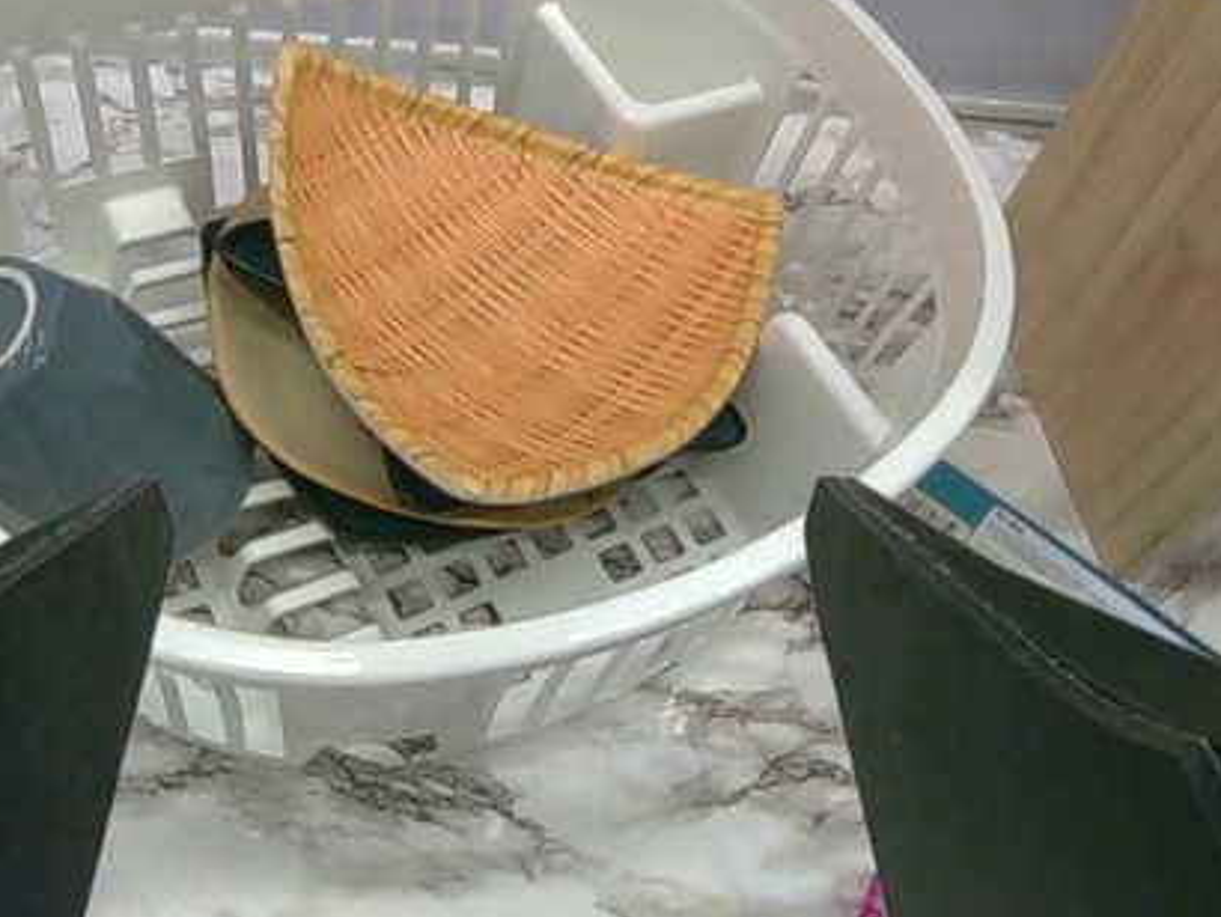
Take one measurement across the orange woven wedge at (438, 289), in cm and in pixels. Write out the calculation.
Real size ≈ 18.4 cm
Endpoints: (277, 238), (733, 384)
Size in pixels = √((733 − 277)² + (384 − 238)²) = 479 px
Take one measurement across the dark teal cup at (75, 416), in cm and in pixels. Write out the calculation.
Real size ≈ 7.6 cm
Endpoints: (9, 511), (145, 318)
Size in pixels = √((145 − 9)² + (511 − 318)²) = 236 px
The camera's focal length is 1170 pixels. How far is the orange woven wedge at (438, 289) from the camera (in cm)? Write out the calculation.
Depth = focal length × real size ÷ size in pixels = 1170 × 18.4 ÷ 479 = 44.9 cm
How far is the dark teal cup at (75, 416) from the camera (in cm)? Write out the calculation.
Depth = focal length × real size ÷ size in pixels = 1170 × 7.6 ÷ 236 = 37.7 cm
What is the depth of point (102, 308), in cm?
38.1
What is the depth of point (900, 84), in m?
0.47
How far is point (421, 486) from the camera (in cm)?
41.2
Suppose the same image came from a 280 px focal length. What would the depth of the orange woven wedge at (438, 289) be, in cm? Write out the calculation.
Depth = focal length × real size ÷ size in pixels = 280 × 18.4 ÷ 479 = 10.8 cm
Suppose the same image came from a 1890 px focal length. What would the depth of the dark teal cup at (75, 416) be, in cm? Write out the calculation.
Depth = focal length × real size ÷ size in pixels = 1890 × 7.6 ÷ 236 = 60.9 cm
